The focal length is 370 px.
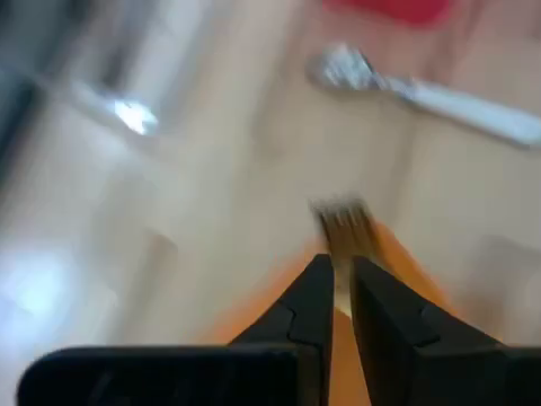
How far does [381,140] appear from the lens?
0.779 ft

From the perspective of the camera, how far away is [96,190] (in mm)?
320

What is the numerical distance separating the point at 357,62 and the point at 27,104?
1.022 ft

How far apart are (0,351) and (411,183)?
0.35m

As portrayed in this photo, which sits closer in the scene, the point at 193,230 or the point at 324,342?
the point at 324,342

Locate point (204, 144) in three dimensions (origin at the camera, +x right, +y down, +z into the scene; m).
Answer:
(-0.050, -0.045, 0.290)

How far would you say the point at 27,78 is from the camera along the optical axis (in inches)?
14.40

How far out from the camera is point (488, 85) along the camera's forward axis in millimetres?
219

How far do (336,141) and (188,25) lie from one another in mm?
178

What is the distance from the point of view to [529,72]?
211 mm

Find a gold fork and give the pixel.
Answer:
(340, 226)

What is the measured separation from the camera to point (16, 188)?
35.4 centimetres

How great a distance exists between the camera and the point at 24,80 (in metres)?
0.37

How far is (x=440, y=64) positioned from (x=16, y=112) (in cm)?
37.4

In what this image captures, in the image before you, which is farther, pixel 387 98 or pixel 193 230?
pixel 193 230

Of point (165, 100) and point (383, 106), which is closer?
point (383, 106)

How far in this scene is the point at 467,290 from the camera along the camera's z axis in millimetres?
198

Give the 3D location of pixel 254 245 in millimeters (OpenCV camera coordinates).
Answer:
(-11, 29, 254)
